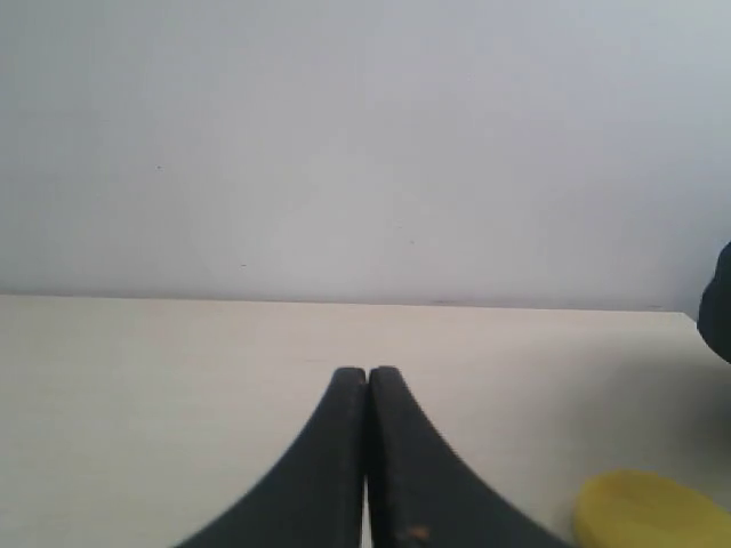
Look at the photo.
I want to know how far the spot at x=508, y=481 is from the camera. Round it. About 0.44 m.
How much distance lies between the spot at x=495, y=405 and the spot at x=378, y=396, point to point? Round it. About 0.46 m.
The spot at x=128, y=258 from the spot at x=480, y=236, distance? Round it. About 0.44 m.
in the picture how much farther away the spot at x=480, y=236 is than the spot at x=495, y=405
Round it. About 0.18 m.
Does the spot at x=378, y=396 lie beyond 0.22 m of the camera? No.
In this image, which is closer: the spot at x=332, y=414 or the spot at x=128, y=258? The spot at x=332, y=414.
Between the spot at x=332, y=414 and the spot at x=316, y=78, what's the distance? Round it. About 0.57 m.
